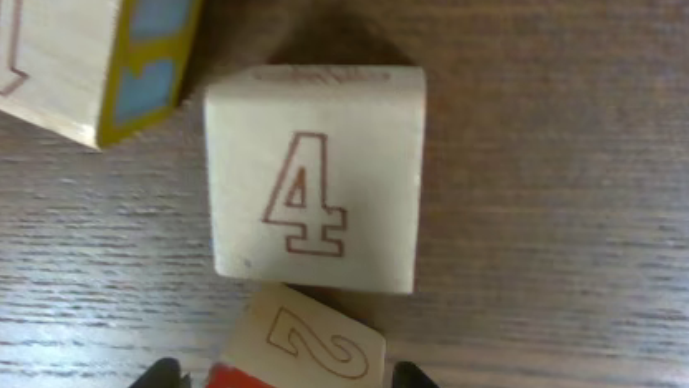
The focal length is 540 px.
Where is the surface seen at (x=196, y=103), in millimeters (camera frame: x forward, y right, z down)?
(106, -30, -18)

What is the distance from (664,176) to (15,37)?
0.109 metres

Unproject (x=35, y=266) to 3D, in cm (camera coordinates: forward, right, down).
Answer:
(12.4, -7.6, 1.8)

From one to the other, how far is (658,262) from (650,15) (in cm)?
4.4

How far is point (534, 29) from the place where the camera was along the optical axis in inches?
3.72

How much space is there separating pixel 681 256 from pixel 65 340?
137mm

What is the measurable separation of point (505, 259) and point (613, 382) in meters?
0.034

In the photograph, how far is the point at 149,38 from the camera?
0.270ft

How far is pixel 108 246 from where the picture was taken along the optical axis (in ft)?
0.391

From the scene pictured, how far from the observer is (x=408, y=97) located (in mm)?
72

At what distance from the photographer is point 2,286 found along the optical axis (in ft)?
0.417

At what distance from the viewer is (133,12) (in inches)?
2.93

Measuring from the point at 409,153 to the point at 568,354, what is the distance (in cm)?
6.6

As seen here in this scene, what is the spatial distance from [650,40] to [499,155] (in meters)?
0.029

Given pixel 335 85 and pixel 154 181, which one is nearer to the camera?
pixel 335 85

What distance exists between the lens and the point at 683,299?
107 mm

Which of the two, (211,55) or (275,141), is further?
(211,55)

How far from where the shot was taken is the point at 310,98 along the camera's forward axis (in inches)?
2.85

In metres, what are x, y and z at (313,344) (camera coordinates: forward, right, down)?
(0.101, -0.006, 0.028)

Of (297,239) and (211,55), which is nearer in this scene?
(297,239)

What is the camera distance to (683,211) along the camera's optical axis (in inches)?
4.01
